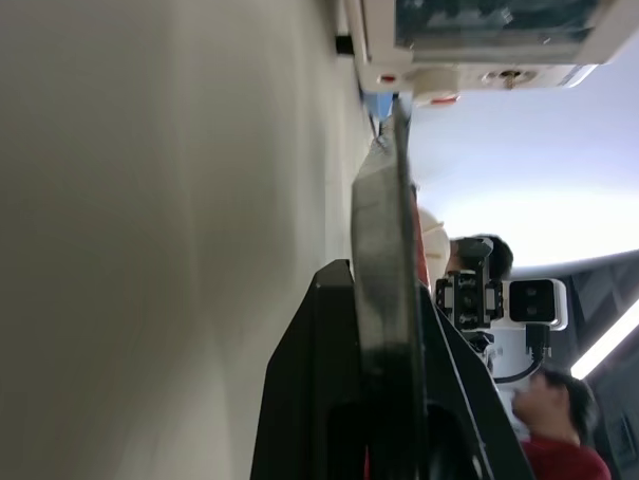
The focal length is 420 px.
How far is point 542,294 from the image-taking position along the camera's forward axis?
0.38m

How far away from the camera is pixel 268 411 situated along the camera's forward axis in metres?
0.06

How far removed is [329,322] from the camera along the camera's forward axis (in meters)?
0.07

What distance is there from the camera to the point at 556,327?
37.4 centimetres

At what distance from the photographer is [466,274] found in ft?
1.33

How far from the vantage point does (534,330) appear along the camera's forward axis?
0.39 m

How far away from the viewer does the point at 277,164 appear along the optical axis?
6.75 inches

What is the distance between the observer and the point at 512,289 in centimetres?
38.6
